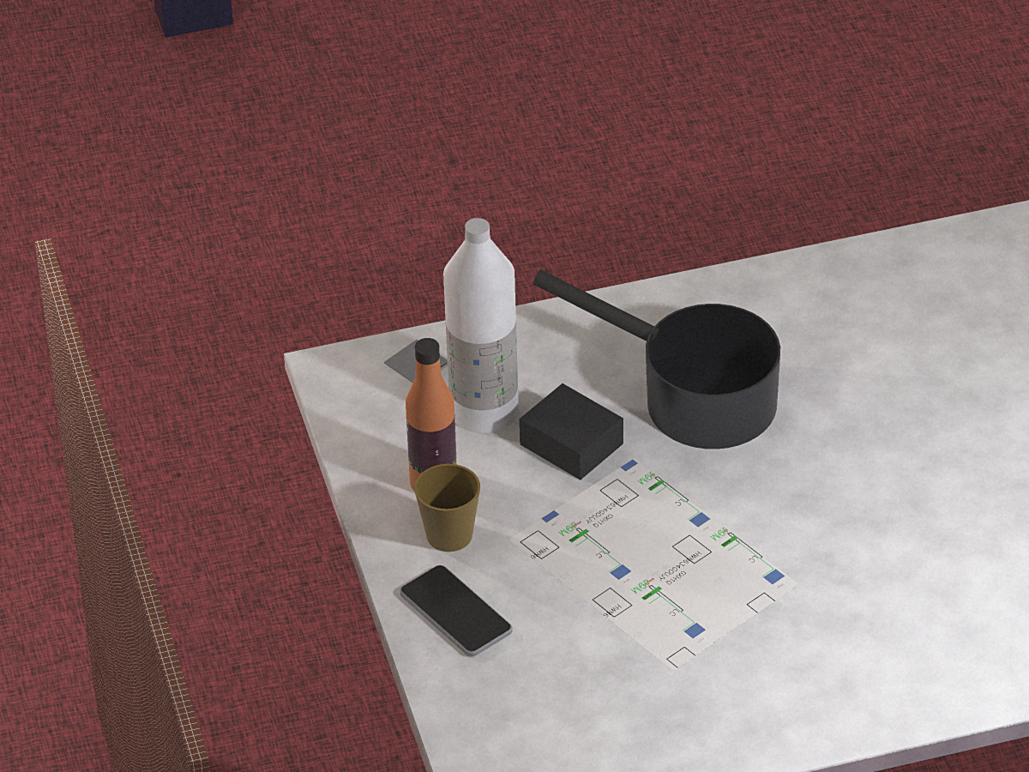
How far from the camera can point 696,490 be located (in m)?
5.357

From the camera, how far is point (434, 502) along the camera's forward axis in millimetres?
5303

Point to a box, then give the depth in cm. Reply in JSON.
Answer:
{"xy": [571, 431], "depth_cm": 536.9}

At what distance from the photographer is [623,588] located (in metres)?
5.237

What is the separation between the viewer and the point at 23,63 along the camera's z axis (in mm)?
6947

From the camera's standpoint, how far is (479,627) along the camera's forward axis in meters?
5.185

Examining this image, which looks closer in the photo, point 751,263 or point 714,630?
point 714,630

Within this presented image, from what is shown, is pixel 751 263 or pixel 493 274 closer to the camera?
pixel 493 274

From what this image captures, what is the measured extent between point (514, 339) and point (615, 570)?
1.075 ft

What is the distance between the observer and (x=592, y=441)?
535.7cm

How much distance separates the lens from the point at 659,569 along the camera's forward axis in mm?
5259

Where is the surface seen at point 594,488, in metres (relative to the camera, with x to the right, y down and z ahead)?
(0.100, 0.128, 5.363)

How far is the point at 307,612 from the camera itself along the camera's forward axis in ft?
19.865

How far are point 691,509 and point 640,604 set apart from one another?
0.570 feet

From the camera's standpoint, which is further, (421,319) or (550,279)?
(421,319)

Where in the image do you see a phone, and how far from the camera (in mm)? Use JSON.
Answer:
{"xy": [455, 610], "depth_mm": 5207}

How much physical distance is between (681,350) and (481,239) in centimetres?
37.9

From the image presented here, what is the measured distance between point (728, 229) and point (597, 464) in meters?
1.296

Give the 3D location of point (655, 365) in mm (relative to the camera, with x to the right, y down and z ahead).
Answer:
(180, -26, 5473)
